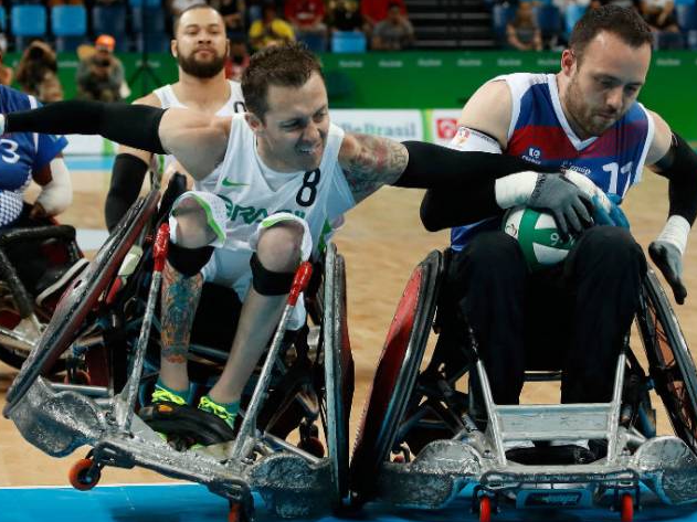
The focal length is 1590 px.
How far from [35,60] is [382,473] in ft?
47.9

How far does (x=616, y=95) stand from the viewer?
457 centimetres

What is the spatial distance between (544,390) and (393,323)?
6.41 feet

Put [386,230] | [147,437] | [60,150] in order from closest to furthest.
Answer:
[147,437] → [60,150] → [386,230]

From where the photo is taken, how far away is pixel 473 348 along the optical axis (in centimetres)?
447

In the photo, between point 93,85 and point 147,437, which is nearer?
point 147,437

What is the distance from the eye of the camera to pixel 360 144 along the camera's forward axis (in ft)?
15.2

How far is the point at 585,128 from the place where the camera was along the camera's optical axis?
478cm

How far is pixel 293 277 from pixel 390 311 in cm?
420

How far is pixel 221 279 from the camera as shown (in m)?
4.89

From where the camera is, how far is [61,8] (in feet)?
74.5

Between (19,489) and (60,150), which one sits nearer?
(19,489)

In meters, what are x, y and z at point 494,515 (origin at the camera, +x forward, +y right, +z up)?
(4.48, 0.41, -0.71)

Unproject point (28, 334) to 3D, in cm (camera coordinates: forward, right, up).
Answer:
(663, -134, -31)

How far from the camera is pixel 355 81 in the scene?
2339cm

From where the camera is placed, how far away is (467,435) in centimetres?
436

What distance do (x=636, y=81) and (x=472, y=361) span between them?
3.03ft

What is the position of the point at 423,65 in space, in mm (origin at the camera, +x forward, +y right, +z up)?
(23743, 1117, 2908)

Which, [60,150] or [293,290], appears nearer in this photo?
[293,290]

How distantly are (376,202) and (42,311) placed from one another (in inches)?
364

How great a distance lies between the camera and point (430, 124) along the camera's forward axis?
21.0 m

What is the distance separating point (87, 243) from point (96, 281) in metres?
6.87

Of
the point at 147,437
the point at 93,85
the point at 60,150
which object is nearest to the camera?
the point at 147,437
